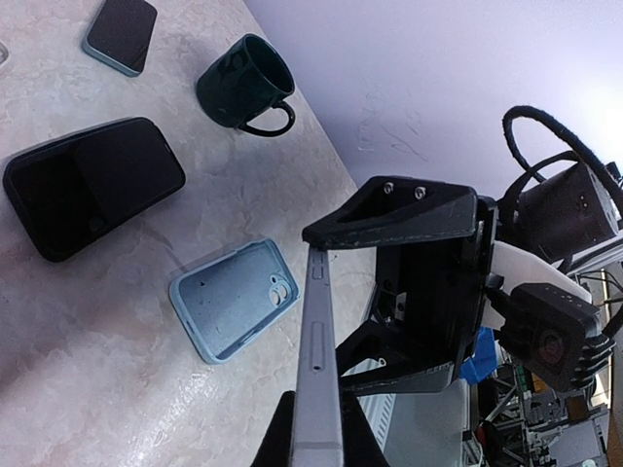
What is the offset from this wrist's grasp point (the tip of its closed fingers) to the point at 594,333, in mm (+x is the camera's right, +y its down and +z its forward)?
(106, -13, 2)

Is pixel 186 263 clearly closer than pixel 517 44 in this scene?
Yes

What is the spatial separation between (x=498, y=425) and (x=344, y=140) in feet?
12.23

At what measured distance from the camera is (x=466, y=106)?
0.63 metres

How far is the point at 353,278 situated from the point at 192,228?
11.71 inches

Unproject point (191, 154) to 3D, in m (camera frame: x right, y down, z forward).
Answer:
(-0.121, -0.080, 0.322)

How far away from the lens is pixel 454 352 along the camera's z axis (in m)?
0.18

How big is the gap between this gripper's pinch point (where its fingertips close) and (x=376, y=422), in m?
0.38

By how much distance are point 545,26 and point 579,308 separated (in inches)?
27.37

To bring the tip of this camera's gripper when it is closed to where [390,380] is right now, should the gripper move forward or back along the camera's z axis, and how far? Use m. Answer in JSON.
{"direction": "forward", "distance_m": 0.072}

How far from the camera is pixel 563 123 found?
57.1cm

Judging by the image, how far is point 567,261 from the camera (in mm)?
198

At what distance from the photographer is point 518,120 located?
23.85 inches

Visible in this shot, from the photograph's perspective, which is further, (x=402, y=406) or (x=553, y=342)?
(x=402, y=406)

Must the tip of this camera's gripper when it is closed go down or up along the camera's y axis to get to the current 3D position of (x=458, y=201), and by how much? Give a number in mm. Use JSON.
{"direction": "up", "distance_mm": 65}

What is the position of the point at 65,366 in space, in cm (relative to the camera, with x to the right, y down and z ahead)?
(-14.5, 7.7, 15.5)

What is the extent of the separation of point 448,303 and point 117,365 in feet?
0.68

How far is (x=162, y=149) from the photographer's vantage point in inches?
10.81

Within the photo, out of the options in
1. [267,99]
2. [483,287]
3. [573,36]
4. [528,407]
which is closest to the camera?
[483,287]

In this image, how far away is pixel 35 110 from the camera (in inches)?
7.26

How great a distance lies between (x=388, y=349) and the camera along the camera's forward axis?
0.20 metres

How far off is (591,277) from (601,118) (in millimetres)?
373

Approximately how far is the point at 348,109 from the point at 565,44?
502mm

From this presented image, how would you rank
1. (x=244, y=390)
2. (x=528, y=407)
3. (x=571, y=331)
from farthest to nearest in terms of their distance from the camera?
(x=528, y=407) > (x=244, y=390) > (x=571, y=331)

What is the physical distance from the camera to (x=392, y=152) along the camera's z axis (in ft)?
2.37

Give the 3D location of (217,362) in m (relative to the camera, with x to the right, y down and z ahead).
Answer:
(-0.072, 0.097, 0.243)

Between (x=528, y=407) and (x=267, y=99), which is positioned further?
(x=528, y=407)
